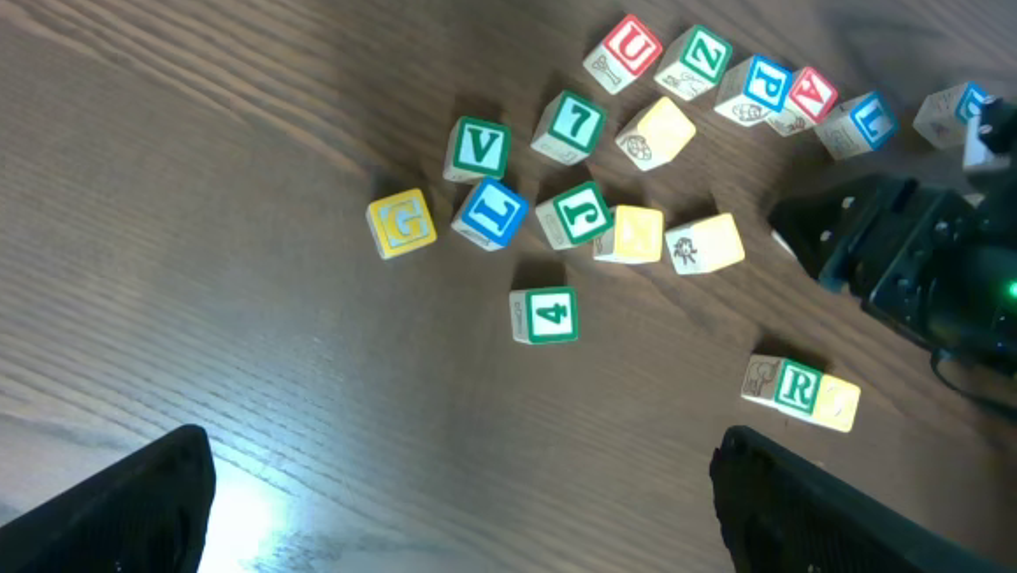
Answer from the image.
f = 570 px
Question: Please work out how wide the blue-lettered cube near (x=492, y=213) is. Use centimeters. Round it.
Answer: 3 centimeters.

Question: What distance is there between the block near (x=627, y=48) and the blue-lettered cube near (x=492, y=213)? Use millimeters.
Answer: 134 millimeters.

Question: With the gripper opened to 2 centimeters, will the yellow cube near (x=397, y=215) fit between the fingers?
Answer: No.

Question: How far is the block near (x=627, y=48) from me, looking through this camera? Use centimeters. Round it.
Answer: 34 centimeters.

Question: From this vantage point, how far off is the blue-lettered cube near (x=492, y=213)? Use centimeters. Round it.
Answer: 32 centimeters.

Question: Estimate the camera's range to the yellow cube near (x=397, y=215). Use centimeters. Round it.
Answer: 31 centimeters.

